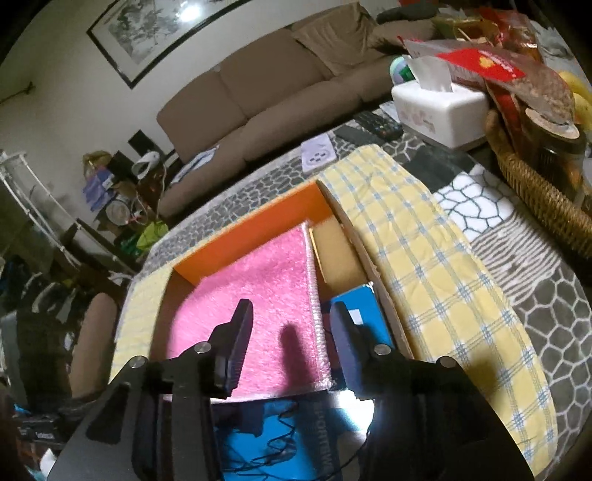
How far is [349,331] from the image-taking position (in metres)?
0.09

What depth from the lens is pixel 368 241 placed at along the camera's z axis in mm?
269

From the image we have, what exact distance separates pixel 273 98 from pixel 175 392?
62.32 inches

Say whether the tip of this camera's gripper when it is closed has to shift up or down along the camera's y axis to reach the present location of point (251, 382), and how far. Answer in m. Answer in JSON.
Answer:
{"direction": "down", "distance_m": 0.056}

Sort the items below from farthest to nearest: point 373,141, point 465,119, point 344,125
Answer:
point 344,125, point 373,141, point 465,119

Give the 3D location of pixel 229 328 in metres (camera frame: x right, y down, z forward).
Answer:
(-0.026, 0.036, 0.091)

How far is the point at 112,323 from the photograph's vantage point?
787mm

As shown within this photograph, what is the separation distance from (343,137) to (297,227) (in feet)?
1.10

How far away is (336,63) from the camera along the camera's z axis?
1083 mm

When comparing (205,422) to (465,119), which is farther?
(465,119)

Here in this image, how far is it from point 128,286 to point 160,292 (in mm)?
844

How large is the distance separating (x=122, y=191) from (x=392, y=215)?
193.6 centimetres

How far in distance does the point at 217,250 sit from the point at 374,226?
0.20 meters

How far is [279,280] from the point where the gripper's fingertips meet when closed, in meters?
0.06

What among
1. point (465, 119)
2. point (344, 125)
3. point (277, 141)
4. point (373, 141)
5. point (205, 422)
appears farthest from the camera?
point (277, 141)

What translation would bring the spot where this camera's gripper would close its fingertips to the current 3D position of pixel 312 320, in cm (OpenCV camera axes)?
(1.3, 1.3, 1.3)

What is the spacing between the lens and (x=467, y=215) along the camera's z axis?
0.21 metres

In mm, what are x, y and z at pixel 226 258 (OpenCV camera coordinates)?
(-83, 17, 289)

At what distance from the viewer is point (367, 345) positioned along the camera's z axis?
0.08m

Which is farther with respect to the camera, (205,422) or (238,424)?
(238,424)

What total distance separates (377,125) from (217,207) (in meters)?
0.45

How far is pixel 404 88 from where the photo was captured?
298mm

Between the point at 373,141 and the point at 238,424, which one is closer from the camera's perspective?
the point at 238,424

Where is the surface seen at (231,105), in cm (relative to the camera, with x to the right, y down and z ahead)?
(-40.5, -95.6, 130.2)

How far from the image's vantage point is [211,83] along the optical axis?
1.23 metres

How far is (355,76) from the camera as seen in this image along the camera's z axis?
890 mm

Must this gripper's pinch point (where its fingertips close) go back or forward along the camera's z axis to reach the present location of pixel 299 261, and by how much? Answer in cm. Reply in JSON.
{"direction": "forward", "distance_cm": 6.9}
